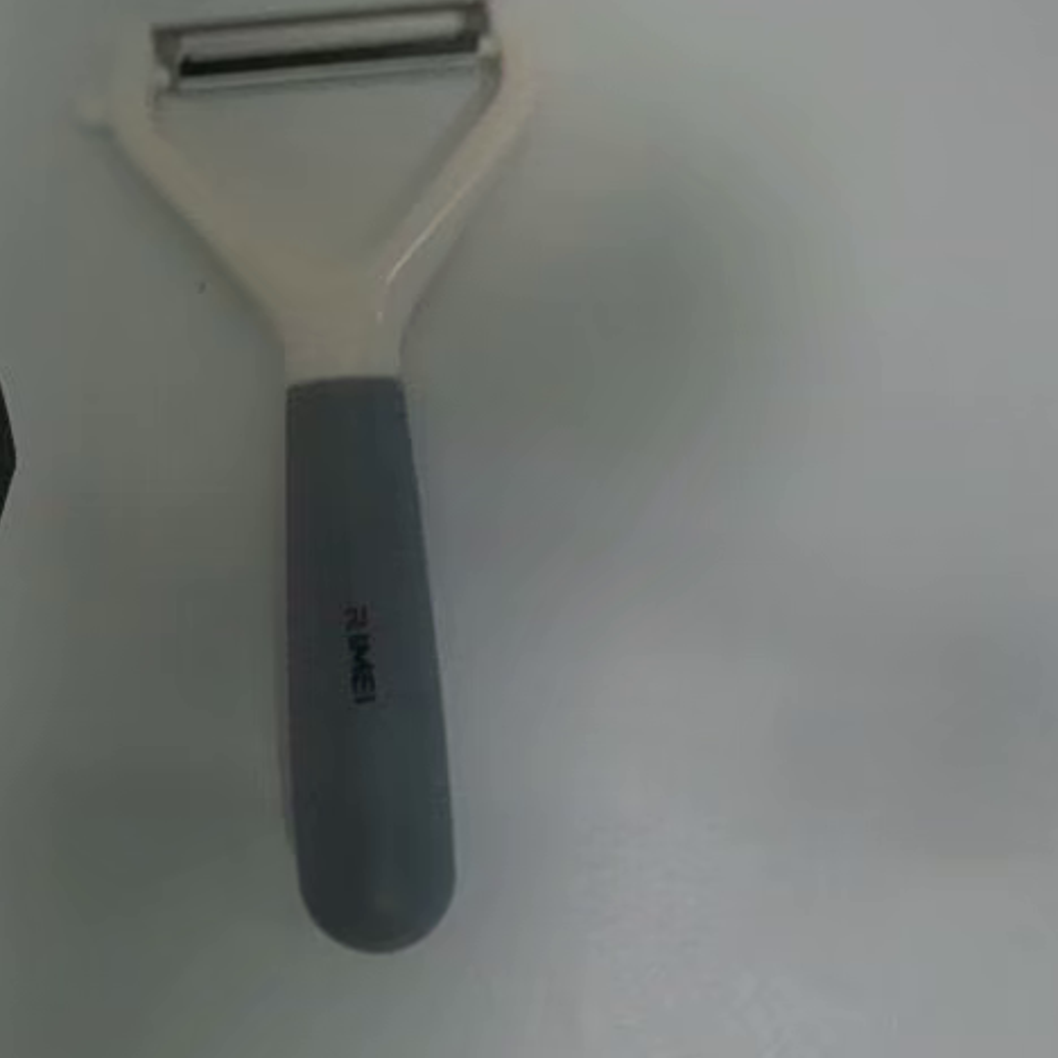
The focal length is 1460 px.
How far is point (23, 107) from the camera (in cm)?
25.0
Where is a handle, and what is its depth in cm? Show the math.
Pixel: (365, 731)
Edges: (288, 670), (435, 659)
Size in the image = √((435 − 288)² + (670 − 659)²) = 147 px
Physical size ≈ 2.2 cm
Depth = focal length × physical size / size in the image = 1460 × 2.2 / 147 = 21.9 cm
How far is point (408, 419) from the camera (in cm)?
23.9
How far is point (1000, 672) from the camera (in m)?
0.235
